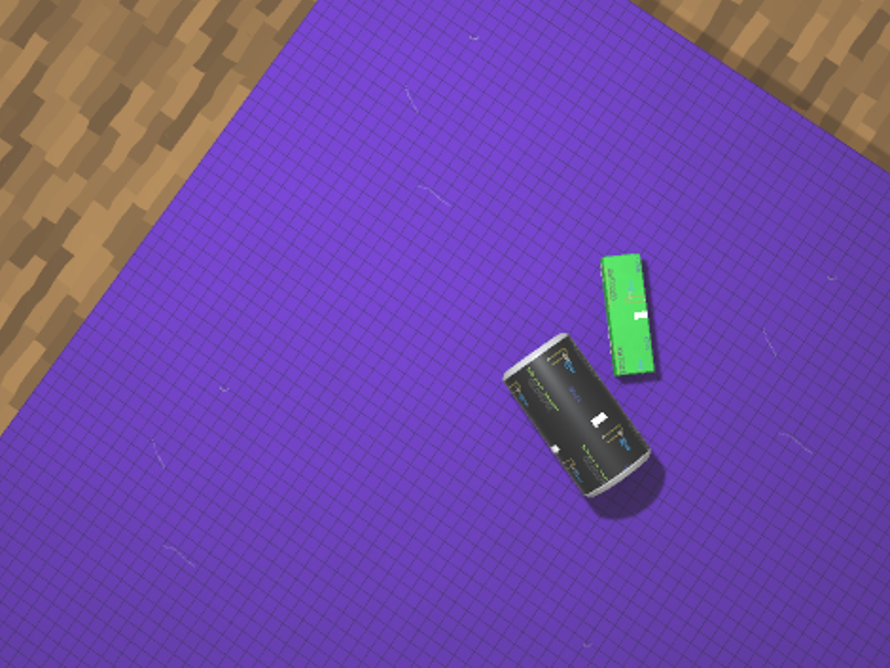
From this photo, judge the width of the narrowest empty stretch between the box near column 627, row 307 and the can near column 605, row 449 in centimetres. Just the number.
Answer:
1.5
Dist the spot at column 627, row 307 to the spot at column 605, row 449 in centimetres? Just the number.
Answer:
12.6
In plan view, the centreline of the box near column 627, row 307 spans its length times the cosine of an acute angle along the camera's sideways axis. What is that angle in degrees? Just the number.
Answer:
84
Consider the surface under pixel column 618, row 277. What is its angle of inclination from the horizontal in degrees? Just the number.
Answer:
0
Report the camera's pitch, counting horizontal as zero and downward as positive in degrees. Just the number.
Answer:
85
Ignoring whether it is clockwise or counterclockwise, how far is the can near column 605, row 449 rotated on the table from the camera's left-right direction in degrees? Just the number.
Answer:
55
